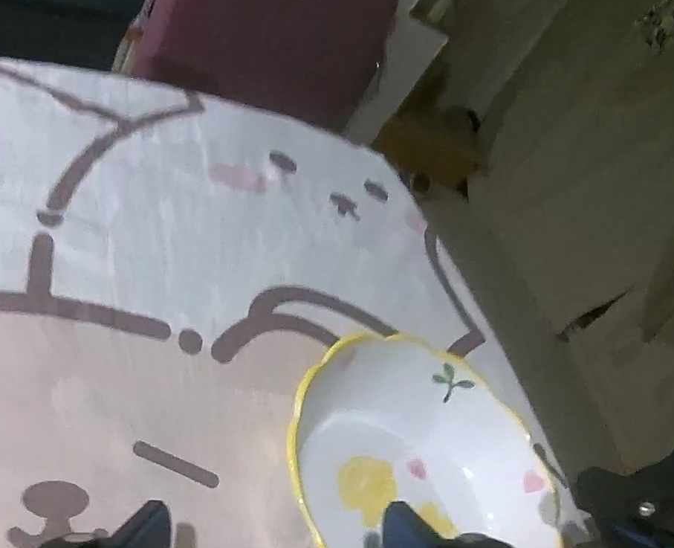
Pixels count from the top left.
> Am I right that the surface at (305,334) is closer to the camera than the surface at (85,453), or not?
No
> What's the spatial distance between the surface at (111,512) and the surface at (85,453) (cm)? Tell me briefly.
Measured in 3D, the distance from the surface at (111,512) to the surface at (85,453) is 2.5 centimetres.
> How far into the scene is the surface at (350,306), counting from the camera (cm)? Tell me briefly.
The range from the camera to the surface at (350,306) is 32.5 centimetres.
